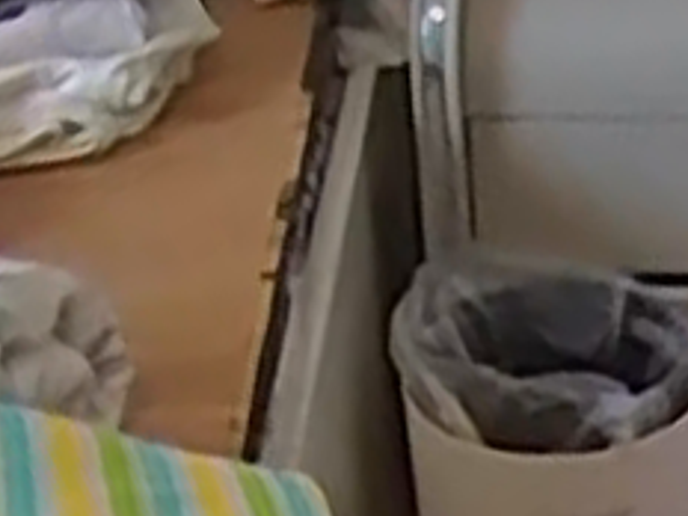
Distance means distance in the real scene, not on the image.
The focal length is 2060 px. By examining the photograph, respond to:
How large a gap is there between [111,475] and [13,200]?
19.39 inches

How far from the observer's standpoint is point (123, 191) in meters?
1.413

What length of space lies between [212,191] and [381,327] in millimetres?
149

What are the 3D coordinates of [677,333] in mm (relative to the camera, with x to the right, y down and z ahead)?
(238, 54, 1470)

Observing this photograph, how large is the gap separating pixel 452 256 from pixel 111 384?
0.462 m

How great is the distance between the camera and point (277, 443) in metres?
1.173

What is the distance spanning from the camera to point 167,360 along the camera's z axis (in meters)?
1.151

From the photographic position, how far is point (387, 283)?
1.449 m

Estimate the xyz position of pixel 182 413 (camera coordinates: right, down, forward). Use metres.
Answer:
(-0.086, 0.083, 1.108)

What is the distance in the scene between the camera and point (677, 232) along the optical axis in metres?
1.511

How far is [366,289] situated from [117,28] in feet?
0.864

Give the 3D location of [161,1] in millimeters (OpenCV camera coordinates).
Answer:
(-135, -190, 1527)

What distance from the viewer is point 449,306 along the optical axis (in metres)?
1.478

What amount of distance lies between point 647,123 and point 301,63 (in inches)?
10.45

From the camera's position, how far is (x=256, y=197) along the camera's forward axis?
1.394 meters

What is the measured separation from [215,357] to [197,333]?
2.4cm

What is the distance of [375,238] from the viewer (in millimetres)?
1453

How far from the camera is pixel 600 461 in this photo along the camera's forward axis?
1.327 metres
